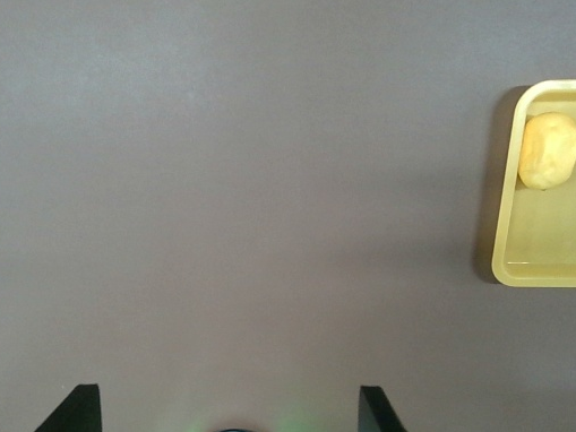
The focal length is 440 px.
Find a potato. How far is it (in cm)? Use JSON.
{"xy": [549, 148], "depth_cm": 51.8}
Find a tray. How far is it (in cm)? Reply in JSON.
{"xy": [561, 268], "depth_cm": 59.5}
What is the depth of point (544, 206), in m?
0.576
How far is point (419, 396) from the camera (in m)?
0.668
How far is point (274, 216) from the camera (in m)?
0.607
